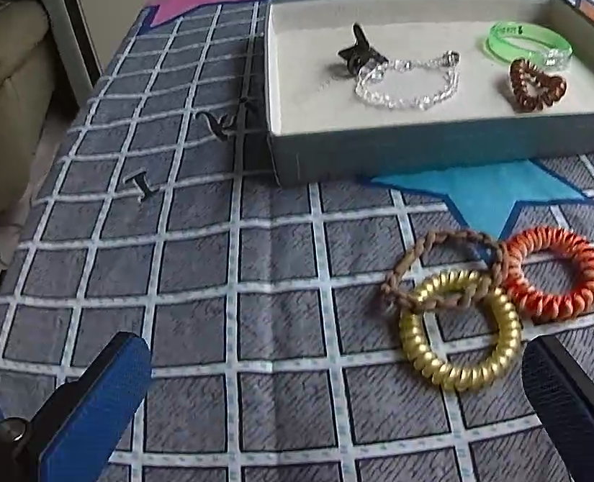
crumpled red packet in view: No
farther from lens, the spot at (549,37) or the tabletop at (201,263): The spot at (549,37)
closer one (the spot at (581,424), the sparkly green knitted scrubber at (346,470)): Not in the image
